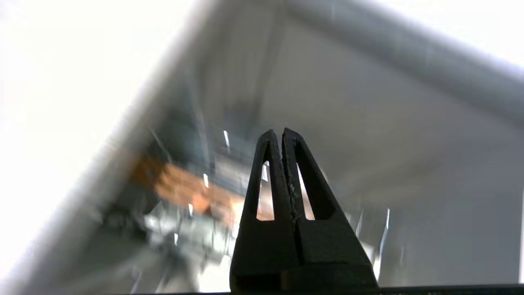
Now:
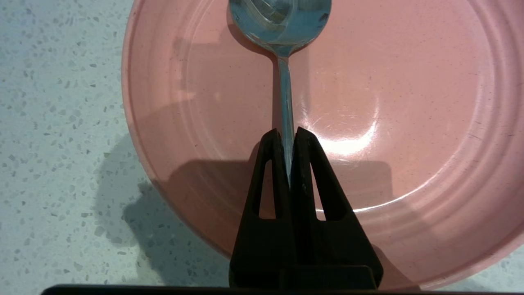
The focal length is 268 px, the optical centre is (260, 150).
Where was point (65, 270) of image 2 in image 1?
out of view
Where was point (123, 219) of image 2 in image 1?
out of view
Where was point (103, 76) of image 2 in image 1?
out of view
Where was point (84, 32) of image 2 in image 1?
out of view
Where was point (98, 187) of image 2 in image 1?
out of view
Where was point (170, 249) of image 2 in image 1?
out of view
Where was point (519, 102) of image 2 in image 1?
out of view
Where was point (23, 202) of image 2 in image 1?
out of view
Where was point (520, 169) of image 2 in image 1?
out of view
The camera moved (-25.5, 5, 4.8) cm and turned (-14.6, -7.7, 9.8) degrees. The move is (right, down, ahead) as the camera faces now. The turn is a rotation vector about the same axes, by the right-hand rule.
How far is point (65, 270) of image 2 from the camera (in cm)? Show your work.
In image 1: out of view, so can't triangulate
Depth by eye ≈ 13.5 cm
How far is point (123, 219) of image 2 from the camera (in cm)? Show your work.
In image 1: out of view, so can't triangulate
Depth by eye ≈ 13.6 cm
